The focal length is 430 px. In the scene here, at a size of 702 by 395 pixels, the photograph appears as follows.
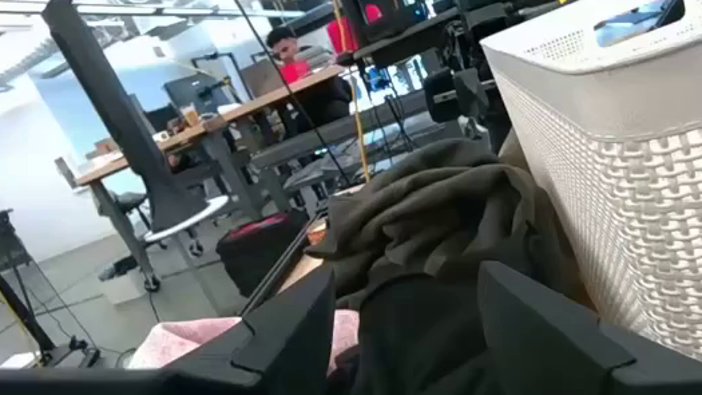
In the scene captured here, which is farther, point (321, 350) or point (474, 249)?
point (474, 249)

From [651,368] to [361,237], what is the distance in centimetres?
34.1

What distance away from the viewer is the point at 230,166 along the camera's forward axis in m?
3.317

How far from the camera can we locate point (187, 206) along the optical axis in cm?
206.2

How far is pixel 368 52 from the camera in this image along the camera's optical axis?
1.237m

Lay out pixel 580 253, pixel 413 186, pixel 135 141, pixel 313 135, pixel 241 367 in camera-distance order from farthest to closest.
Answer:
pixel 313 135 → pixel 135 141 → pixel 413 186 → pixel 580 253 → pixel 241 367

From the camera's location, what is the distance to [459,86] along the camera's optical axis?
0.548 m

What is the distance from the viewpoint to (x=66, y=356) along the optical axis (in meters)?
2.675

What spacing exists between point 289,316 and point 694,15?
0.534 metres

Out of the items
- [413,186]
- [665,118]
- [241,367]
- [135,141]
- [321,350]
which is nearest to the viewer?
[241,367]

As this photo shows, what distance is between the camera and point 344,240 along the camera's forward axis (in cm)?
39.7

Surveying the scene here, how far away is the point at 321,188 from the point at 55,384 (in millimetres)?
3316

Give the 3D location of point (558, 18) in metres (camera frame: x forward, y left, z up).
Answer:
(0.435, -0.213, 0.184)

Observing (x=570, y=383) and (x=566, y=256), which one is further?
(x=566, y=256)

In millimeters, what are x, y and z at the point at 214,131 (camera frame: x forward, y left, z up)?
(3247, 998, 480)

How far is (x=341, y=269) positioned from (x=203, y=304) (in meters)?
2.739

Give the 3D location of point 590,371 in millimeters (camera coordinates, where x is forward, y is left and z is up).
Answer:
(61, -35, -25)

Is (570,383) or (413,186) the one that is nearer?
(570,383)

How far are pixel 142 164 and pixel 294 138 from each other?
4.168 ft

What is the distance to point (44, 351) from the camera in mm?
2690

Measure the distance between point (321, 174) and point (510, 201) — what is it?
2944mm

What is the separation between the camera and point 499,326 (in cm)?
9.4

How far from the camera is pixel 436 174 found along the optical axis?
409 millimetres
